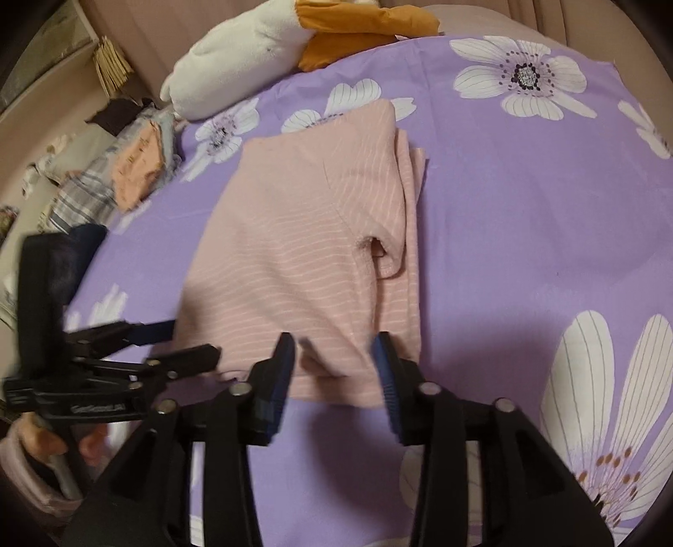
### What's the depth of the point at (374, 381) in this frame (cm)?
11.9

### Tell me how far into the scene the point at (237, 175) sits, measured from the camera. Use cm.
23.5

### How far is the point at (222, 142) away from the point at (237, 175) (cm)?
32.1

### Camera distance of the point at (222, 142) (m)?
0.459

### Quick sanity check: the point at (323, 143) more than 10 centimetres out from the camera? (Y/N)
Y

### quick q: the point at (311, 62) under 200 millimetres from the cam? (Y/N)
N

